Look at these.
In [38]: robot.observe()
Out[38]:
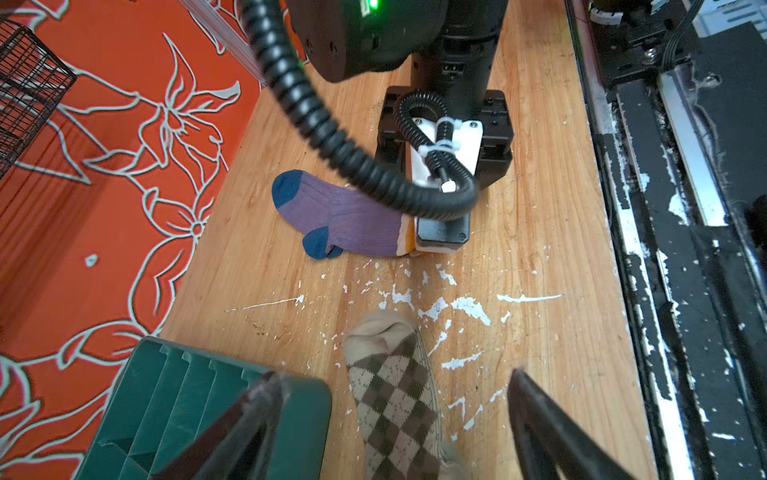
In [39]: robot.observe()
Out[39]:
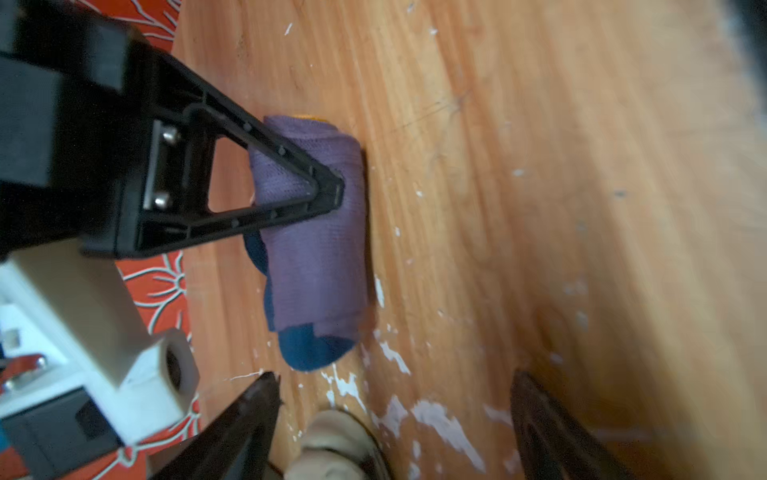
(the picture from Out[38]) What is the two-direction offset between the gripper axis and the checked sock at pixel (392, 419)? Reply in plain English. The lateral and vertical move bringing the gripper in line with the checked sock at pixel (392, 419) is 0.004m right and 0.160m down.
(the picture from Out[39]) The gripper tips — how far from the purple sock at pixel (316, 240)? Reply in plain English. From the end effector fingertips to the purple sock at pixel (316, 240) it is 0.066m.
